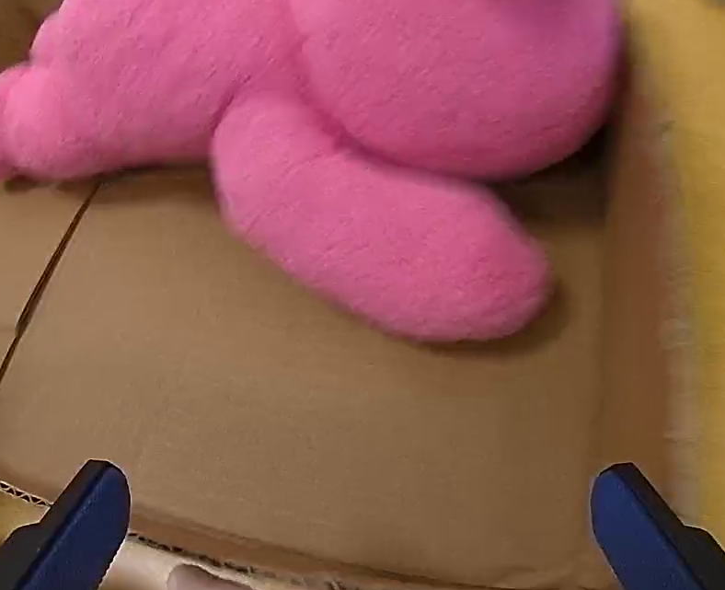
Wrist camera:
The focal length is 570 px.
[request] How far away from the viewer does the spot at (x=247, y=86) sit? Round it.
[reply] The camera is separated from the spot at (x=247, y=86) by 19 cm.
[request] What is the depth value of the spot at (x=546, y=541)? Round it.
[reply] The camera is separated from the spot at (x=546, y=541) by 16 cm.
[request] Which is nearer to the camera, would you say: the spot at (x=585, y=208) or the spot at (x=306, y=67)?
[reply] When the spot at (x=585, y=208) and the spot at (x=306, y=67) are compared by distance to the camera, the closer is the spot at (x=306, y=67).
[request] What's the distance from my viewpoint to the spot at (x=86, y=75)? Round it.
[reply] As far as I can tell, the spot at (x=86, y=75) is 20 cm from the camera.
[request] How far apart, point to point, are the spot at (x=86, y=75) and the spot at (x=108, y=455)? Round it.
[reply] The estimated distance from the spot at (x=108, y=455) to the spot at (x=86, y=75) is 16 cm.
